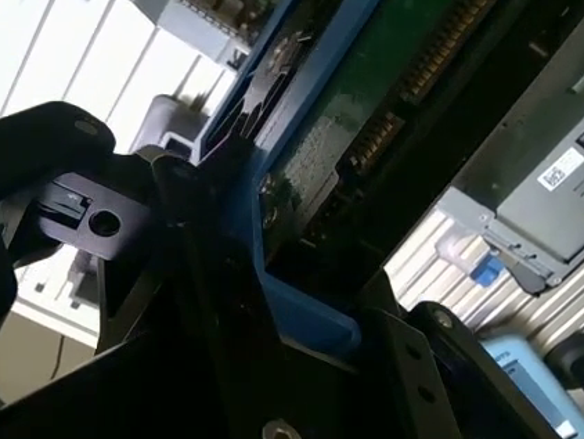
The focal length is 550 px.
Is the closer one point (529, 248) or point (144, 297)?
point (144, 297)

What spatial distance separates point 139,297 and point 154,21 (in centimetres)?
20.8

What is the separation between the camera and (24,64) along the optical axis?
43.3 cm

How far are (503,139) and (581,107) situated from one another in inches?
2.15

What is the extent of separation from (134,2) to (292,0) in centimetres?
12.6

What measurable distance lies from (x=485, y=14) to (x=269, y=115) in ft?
0.21

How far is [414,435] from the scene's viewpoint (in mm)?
81

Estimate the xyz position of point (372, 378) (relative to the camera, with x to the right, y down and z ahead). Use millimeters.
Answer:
(14, 28, 97)

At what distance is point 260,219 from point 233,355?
5.1 centimetres

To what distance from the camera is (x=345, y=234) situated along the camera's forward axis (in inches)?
4.49

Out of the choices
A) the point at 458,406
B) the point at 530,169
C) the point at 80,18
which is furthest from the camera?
the point at 80,18

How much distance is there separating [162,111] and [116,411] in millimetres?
410

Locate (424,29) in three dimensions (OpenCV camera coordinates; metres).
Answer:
(0.025, -0.035, 0.103)

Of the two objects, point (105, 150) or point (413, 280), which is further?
point (413, 280)

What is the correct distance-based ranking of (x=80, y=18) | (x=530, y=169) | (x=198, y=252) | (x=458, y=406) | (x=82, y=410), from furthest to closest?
(x=80, y=18) > (x=530, y=169) > (x=458, y=406) > (x=198, y=252) > (x=82, y=410)

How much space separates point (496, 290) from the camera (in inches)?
22.65

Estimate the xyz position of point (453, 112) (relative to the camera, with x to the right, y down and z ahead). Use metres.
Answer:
(0.030, -0.020, 0.104)

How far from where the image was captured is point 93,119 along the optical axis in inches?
4.41

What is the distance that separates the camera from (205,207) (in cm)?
11.1

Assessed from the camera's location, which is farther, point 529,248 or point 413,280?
point 413,280

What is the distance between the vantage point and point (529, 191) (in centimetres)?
33.3

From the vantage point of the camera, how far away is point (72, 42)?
0.43 metres

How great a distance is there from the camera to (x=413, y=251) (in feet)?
1.78
